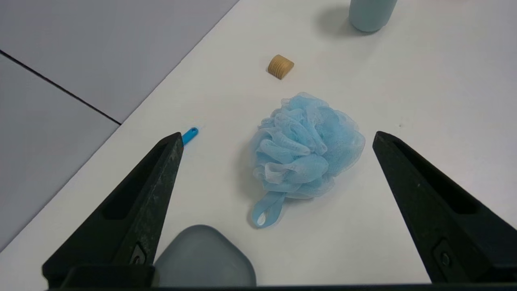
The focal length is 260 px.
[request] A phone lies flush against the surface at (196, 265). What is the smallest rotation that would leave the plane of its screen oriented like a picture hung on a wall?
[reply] 86°
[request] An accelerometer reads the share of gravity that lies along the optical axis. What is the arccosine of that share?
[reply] 23°
